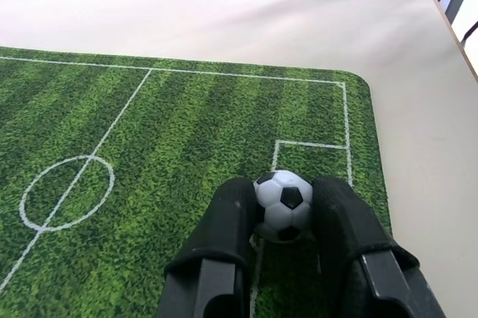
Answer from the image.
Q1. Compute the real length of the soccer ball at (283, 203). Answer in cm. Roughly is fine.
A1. approx. 2 centimetres

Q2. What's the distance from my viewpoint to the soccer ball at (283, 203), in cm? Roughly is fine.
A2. approx. 9 centimetres

